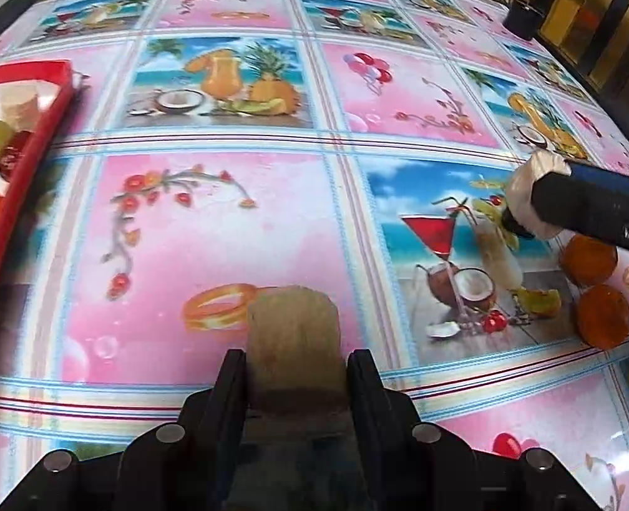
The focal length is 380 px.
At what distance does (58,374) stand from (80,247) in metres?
0.061

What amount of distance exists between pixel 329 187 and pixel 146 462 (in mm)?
164

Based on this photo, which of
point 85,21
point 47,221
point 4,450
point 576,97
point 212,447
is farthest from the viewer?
point 576,97

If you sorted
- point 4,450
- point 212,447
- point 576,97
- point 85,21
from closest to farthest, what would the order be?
point 212,447 < point 4,450 < point 85,21 < point 576,97

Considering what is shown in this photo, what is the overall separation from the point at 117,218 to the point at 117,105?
100mm

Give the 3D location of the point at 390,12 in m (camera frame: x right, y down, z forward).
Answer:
(0.098, -0.301, 0.402)

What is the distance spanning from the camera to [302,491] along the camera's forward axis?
0.388 feet

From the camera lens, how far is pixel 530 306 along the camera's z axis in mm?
187

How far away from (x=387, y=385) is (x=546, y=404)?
0.289 ft

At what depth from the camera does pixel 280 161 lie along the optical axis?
20.7cm

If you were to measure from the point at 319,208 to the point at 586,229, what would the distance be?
4.95 inches

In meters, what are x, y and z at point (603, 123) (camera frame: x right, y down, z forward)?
(0.389, -0.176, 0.385)

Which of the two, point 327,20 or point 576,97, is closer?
point 327,20

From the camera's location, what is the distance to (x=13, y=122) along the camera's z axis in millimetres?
165

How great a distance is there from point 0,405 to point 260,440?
0.354ft

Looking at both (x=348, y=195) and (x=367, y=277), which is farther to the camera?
(x=348, y=195)

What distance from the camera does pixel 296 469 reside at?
12.3 centimetres

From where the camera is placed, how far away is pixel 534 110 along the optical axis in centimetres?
32.9

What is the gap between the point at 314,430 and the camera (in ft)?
0.435

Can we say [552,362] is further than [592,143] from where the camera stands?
No

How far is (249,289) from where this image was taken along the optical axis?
0.527ft

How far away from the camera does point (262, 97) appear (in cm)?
24.1

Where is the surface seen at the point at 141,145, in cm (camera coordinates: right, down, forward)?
(-9.7, -6.3, 19.7)
